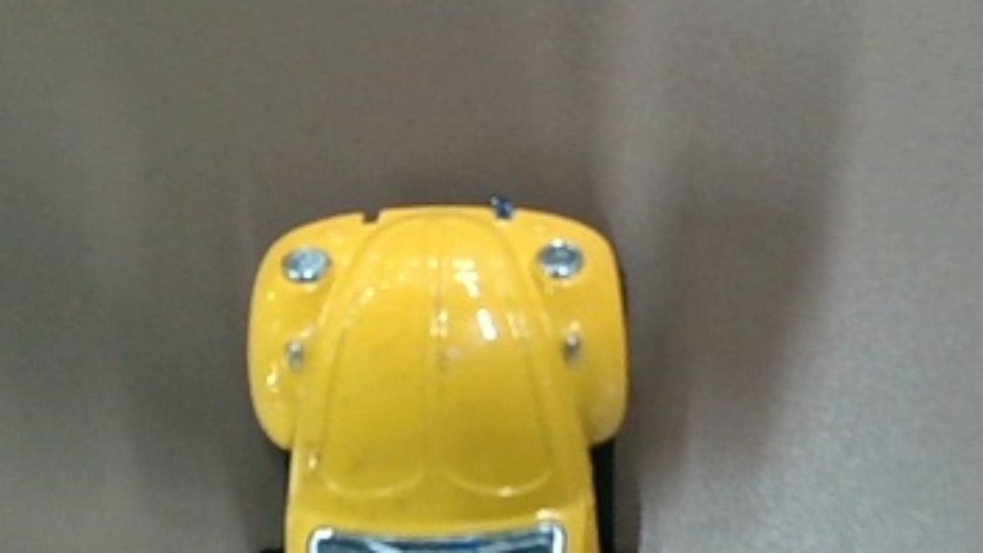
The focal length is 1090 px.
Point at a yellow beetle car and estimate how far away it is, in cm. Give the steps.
Position in the image: (433, 343)
Endpoints: (285, 545), (599, 545)
Size in pixels = 599 - 285 = 314 px
Actual size ≈ 3.7 cm
Depth = focal length · actual size / size in pixels = 1090 · 3.7 / 314 = 12.8 cm
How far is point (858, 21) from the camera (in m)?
0.13
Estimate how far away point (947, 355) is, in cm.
14.4
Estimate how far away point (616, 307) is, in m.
0.13
